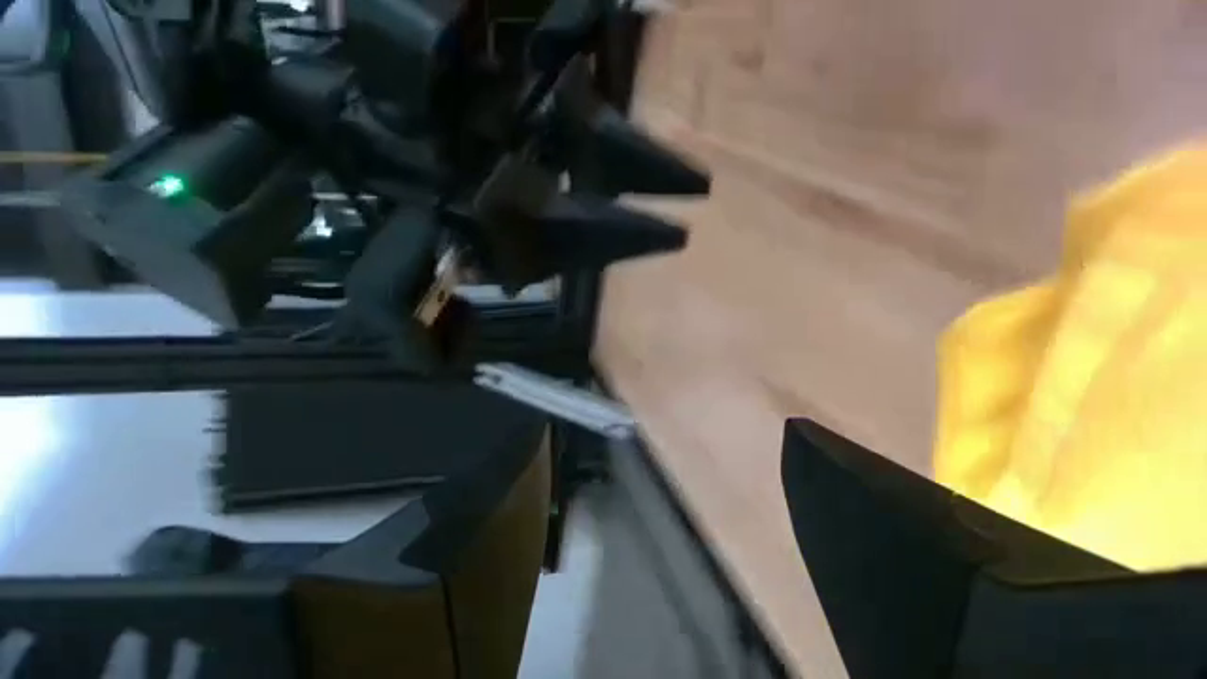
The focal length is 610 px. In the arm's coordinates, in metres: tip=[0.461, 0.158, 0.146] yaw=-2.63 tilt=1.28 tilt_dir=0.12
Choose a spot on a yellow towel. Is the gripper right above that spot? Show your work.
Yellow towel: pixel (1070, 432)
Spot straight below the gripper: (1203, 419)
Gap right in the image ≈ -0.027 m
Gap up in the image ≈ -0.007 m
Image right, in the arm's axes = (cos(yaw), sin(yaw)) = (cos(-2.63), sin(-2.63)) = (-0.872, -0.490)
Image up, in the arm's axes = (-sin(yaw), cos(yaw)) = (0.490, -0.872)
Move = gap right × image right + gap up × image up = -0.027 × (-0.872, -0.490) + (-0.007) × (0.490, -0.872) = (0.020, 0.019) m
Target = tip + move = (0.461, 0.158) + (0.020, 0.019) = (0.481, 0.177) m
Distance to move = √(0.020² + 0.019²) = 0.028 m
Lined up (within 0.02 m)? 0.028 ≥ 0.02, so no
